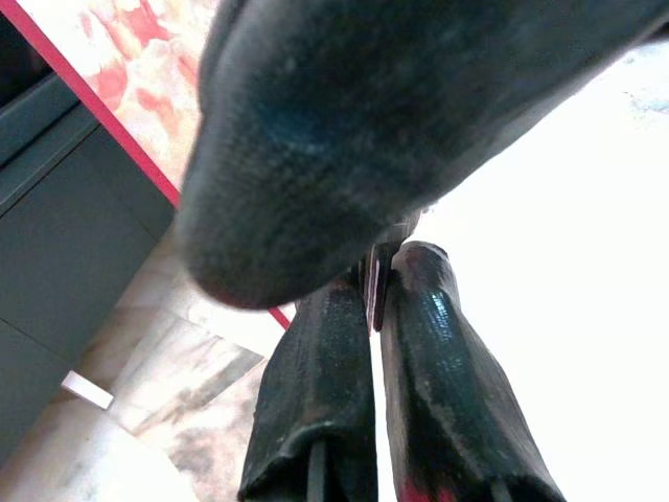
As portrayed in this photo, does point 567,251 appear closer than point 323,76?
No

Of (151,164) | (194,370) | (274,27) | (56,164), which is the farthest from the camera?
(194,370)

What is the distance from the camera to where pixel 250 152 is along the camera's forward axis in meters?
0.075

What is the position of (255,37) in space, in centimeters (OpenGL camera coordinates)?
(-1.3, 3.4, -6.8)

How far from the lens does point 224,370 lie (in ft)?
3.512

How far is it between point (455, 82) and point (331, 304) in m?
0.042

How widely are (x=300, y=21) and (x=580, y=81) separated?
47 mm

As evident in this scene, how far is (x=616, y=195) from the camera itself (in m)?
1.060

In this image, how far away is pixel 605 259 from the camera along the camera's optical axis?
0.946 m

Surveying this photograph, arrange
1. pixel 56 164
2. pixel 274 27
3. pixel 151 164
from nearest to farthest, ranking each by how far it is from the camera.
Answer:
1. pixel 274 27
2. pixel 151 164
3. pixel 56 164

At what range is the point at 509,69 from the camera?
6.6 centimetres

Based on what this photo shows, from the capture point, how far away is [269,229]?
7.9 centimetres

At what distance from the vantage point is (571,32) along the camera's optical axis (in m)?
0.065

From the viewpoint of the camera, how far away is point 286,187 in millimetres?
76

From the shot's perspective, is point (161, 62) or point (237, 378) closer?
point (161, 62)

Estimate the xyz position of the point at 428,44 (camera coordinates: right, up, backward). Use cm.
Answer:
(1.4, 3.0, -6.3)

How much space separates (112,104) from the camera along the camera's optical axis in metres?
0.350

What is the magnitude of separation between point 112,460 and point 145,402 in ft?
0.470

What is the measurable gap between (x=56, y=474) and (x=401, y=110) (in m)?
1.292

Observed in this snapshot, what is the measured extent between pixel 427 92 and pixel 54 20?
36.1cm

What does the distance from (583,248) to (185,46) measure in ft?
3.071

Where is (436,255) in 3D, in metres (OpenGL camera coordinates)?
(0.022, -0.002, -0.093)

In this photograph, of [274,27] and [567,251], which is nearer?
[274,27]
